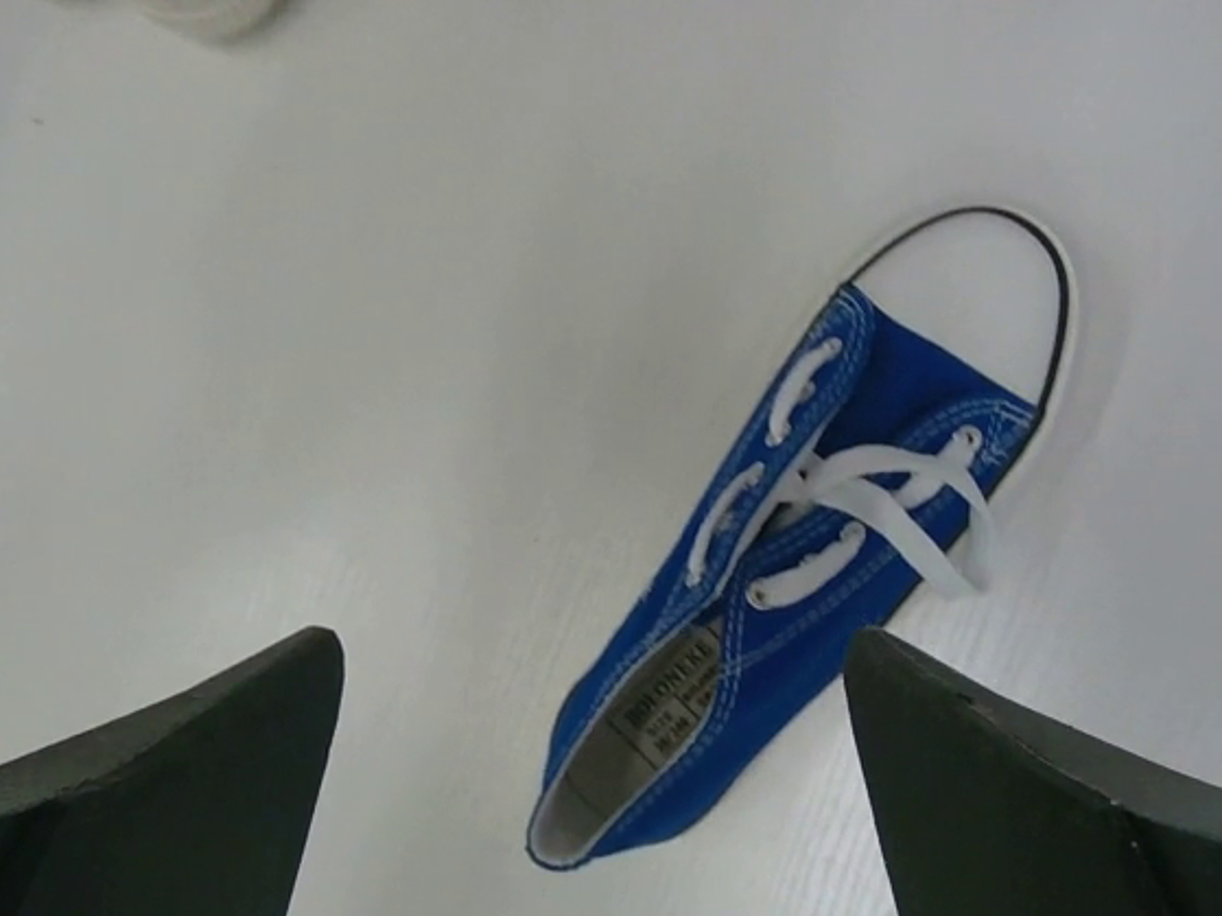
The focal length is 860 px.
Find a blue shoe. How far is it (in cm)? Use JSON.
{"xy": [877, 447], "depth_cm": 25.3}
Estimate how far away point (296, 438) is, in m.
0.363
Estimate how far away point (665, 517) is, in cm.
32.7
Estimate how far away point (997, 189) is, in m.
0.302
